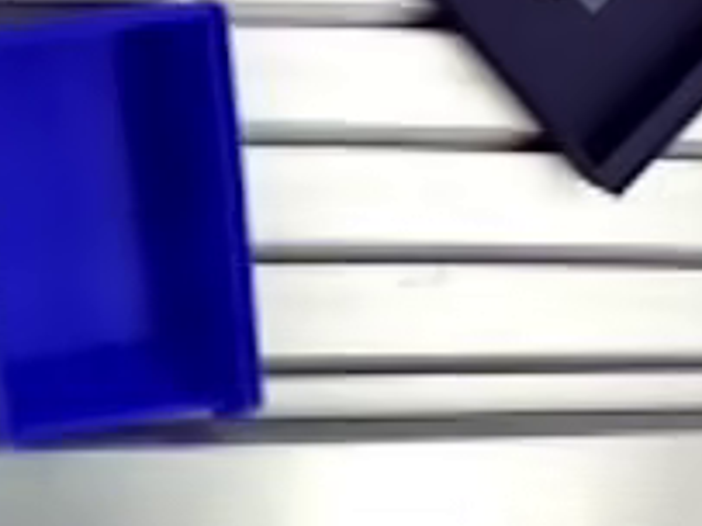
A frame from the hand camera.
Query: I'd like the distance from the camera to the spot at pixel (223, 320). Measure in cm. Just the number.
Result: 50.7
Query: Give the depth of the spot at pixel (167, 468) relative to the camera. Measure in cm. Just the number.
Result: 55.8
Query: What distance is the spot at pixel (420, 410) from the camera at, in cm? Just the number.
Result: 59.5
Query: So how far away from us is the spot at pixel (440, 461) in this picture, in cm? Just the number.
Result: 59.2
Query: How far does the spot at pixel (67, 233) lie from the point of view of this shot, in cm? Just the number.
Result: 52.9
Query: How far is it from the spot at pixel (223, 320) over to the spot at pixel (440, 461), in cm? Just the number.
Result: 14.0
